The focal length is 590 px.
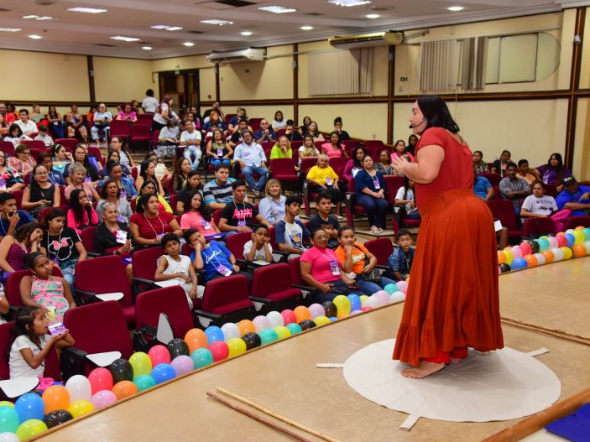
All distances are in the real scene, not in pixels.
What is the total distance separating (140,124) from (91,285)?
7.88 meters

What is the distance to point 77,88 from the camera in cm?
1583

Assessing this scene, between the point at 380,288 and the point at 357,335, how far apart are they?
1.31 meters

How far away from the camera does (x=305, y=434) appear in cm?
240

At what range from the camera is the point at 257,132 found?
11.2 metres

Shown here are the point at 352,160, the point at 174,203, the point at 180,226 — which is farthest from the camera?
the point at 352,160

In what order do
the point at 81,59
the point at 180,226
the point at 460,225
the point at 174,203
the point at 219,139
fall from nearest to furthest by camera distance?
the point at 460,225
the point at 180,226
the point at 174,203
the point at 219,139
the point at 81,59

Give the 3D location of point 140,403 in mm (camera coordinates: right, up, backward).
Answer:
(-727, -861, -2774)

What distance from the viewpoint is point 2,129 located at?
31.3 ft

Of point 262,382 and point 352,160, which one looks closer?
point 262,382

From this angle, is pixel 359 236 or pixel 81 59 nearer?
pixel 359 236

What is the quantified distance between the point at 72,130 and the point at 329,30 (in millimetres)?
5597

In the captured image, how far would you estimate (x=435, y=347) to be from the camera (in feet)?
8.69

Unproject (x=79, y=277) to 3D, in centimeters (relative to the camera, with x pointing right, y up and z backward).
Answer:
(-152, -40, -417)

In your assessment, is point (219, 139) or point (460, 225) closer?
point (460, 225)

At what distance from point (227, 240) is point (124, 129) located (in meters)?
7.24

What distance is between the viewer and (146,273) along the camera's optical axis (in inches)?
178

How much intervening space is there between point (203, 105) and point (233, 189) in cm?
1100

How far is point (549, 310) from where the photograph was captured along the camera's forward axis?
3.84 metres

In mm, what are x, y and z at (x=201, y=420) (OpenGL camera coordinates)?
(-408, -868, -2558)

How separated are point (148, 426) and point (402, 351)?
3.90ft

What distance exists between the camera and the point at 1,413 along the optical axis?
8.46ft

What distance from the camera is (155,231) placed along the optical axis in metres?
5.27
